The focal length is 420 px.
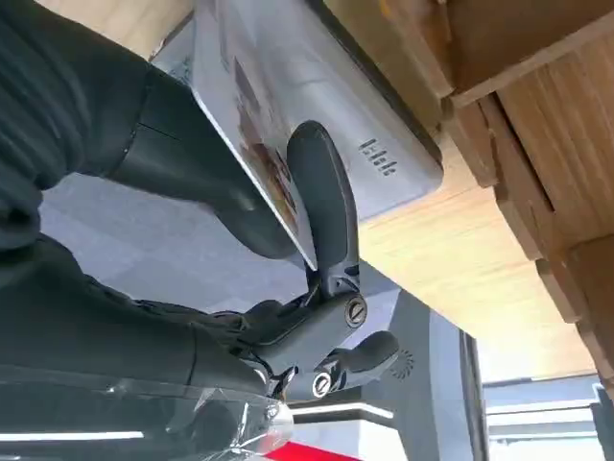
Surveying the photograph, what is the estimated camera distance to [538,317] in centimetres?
36.0

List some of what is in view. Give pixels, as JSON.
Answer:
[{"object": "card", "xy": [252, 144]}]

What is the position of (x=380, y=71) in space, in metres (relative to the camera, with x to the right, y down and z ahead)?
(0.029, -0.063, 0.164)

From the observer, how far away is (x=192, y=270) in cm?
196.5

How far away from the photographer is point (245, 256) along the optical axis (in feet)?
5.967

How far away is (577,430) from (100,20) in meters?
3.501

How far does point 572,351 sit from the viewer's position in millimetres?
419

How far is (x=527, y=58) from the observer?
7.9 cm

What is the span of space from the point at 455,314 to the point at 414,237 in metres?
0.132

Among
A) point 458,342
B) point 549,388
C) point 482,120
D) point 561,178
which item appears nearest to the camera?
point 482,120

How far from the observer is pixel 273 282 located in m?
1.977

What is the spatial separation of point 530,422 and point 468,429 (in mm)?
2127

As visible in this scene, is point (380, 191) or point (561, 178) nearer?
point (561, 178)

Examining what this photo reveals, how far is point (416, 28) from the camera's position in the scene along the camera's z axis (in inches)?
3.34

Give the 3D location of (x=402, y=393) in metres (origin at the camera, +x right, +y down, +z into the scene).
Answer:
(0.276, 0.468, 1.175)

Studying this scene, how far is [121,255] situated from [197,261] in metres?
0.349

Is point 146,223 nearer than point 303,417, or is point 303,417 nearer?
point 146,223

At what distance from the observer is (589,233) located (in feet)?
0.470
